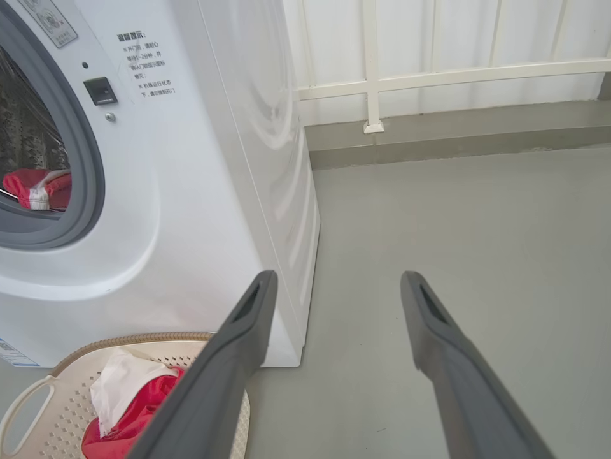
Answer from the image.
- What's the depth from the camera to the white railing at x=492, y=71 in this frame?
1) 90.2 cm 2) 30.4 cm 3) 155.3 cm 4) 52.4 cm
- 1
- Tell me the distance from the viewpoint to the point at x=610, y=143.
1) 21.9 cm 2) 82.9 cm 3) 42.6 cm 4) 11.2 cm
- 2
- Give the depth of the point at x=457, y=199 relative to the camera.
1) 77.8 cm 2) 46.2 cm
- 1
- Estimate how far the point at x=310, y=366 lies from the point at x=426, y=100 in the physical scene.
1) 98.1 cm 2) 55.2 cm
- 1
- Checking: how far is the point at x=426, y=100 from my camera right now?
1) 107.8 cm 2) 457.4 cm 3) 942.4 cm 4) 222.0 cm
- 1
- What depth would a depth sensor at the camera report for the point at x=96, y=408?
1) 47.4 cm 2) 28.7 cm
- 1
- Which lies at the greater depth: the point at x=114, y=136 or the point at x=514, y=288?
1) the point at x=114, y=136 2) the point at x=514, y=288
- 2
